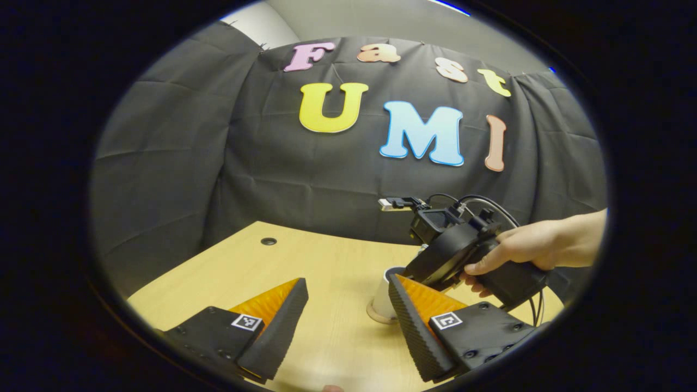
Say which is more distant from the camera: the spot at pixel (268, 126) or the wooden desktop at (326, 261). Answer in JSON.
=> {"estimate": "spot at pixel (268, 126)"}
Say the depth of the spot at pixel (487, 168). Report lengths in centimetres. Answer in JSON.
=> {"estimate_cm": 69.7}
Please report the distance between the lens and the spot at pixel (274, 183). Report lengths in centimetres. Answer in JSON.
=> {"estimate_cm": 84.3}
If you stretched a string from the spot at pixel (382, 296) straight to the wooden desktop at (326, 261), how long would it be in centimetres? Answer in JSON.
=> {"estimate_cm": 26.4}
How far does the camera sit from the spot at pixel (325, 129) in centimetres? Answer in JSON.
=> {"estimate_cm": 79.5}
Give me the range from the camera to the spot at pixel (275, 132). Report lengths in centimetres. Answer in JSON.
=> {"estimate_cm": 80.3}
